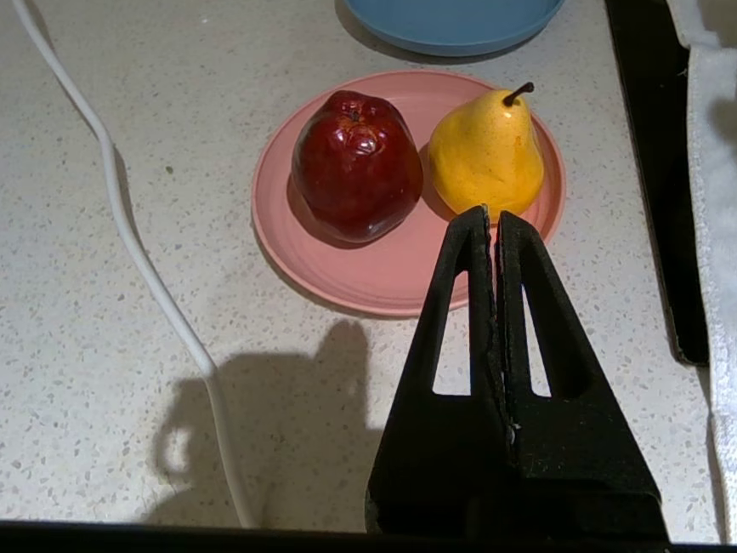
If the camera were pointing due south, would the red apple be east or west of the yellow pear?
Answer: East.
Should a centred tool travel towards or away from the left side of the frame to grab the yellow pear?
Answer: Away from.
